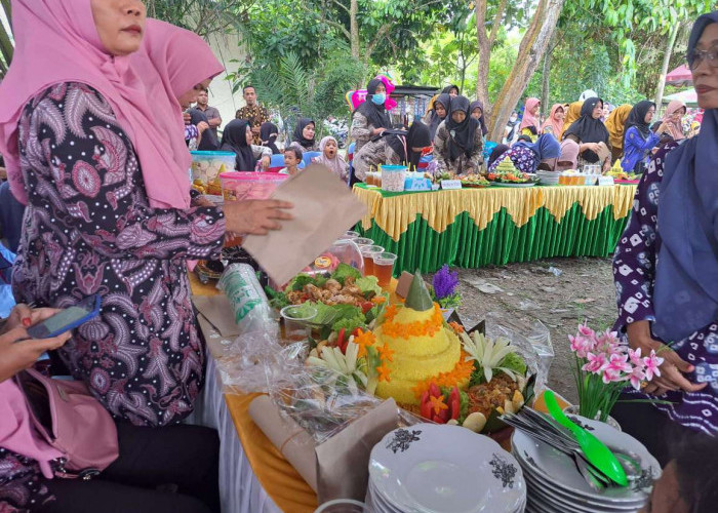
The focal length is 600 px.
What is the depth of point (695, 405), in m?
1.184
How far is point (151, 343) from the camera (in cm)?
120.0
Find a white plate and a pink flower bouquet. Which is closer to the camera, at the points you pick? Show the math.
White plate: pixel (571, 477), depth ≈ 78.1 cm
Pink flower bouquet: pixel (607, 370), depth ≈ 88.3 cm
Compare the depths: 78.1 < 88.3
Answer: white plate
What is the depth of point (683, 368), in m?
1.187
